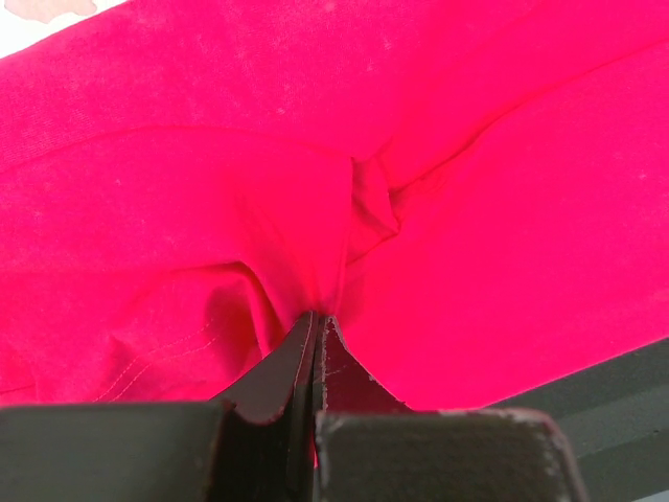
the point at (x=243, y=315) observed depth (millimeters): 174
the point at (x=243, y=101) depth (millimeters): 147
the point at (x=243, y=101) distance from the point at (x=243, y=315) (millimeters): 86
